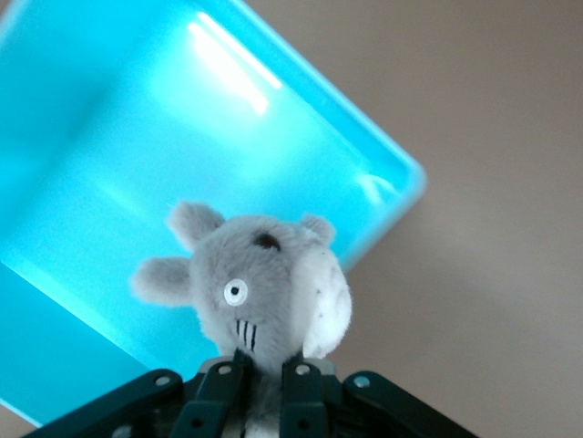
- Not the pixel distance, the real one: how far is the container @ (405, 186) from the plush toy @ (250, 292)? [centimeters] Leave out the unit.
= 13.6
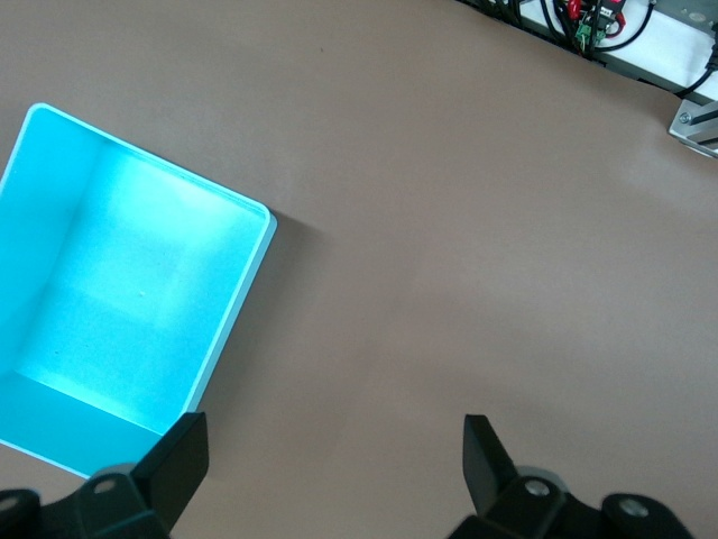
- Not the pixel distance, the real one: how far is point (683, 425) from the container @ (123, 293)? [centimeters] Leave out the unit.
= 70.1
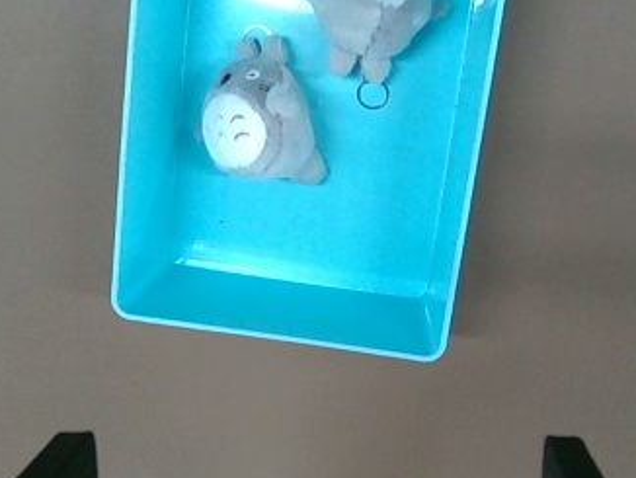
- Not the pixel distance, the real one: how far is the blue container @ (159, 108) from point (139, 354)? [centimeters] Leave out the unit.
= 22.7
